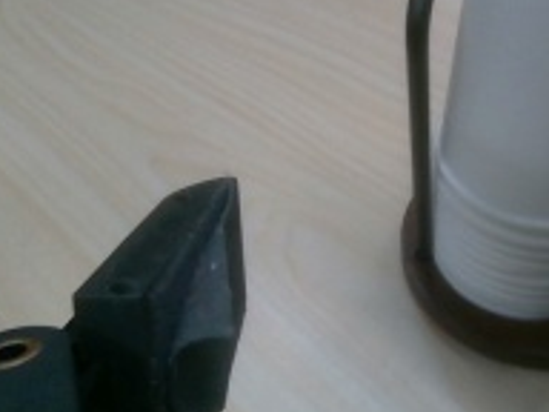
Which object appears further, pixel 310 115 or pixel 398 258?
pixel 310 115

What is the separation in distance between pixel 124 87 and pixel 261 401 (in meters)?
0.216

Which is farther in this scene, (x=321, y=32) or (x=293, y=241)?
(x=321, y=32)

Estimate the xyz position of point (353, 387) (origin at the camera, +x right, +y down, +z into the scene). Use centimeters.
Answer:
(2.9, 6.5, 22.5)

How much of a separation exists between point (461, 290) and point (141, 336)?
180 mm

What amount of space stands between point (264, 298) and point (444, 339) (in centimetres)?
7.4

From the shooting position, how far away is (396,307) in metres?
0.244

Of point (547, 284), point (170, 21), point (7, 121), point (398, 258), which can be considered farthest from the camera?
point (170, 21)

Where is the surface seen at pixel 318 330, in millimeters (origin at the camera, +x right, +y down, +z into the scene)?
(18, 48, 244)

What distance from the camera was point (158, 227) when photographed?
85mm

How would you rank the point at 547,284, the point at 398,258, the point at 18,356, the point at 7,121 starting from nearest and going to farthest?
the point at 18,356, the point at 547,284, the point at 398,258, the point at 7,121

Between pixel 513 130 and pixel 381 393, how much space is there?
0.351 ft

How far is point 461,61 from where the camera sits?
0.577ft

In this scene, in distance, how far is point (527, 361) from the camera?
21.4cm

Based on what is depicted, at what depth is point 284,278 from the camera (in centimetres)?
26.3

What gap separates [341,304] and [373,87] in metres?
0.142

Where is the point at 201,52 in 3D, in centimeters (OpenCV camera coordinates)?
(-4.2, -9.3, 38.6)

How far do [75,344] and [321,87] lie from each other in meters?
0.291

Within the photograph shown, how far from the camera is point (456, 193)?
0.201 m

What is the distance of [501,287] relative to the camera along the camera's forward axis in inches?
8.26

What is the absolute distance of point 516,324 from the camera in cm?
21.6

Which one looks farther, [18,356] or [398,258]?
[398,258]

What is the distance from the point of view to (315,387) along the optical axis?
228 millimetres
